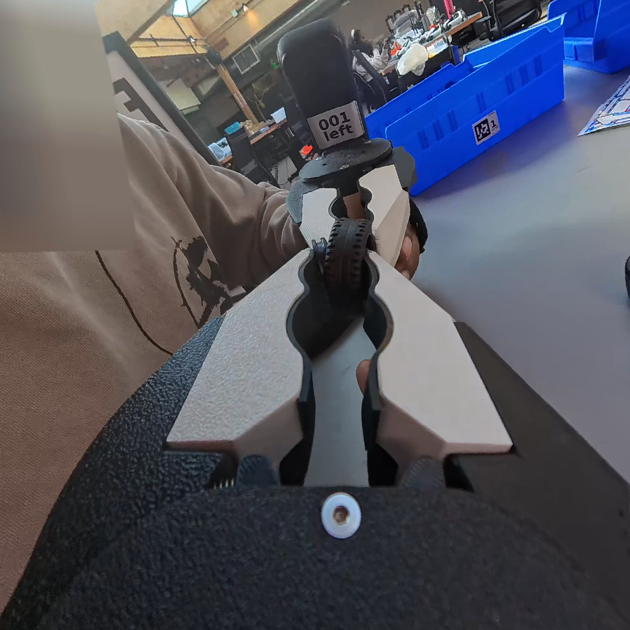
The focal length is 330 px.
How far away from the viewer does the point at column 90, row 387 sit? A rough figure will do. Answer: approx. 9 inches
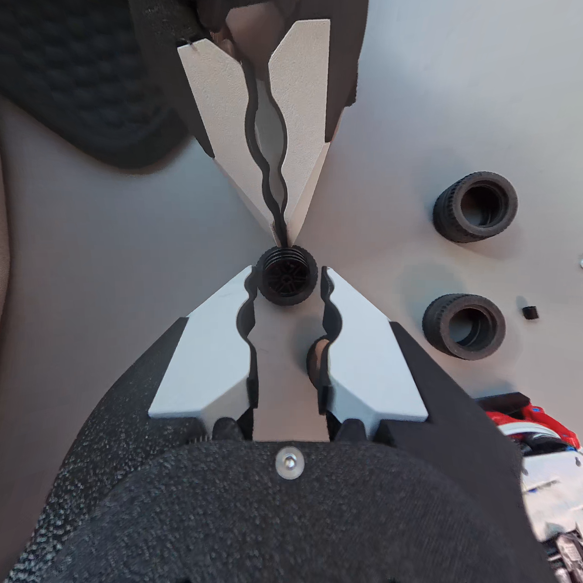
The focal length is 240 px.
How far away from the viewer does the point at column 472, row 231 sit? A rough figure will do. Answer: approx. 6 inches
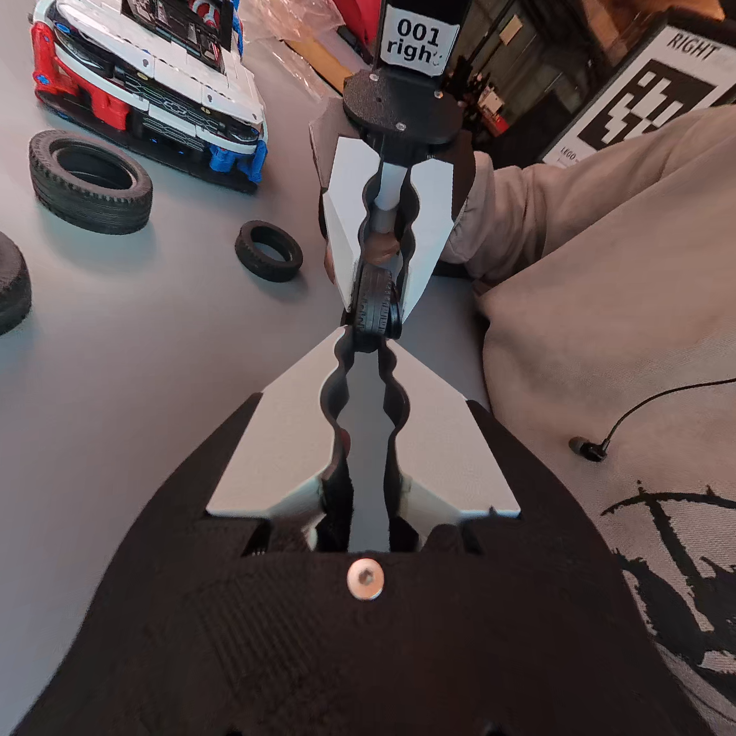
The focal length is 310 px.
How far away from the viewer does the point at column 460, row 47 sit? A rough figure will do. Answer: approx. 178 inches
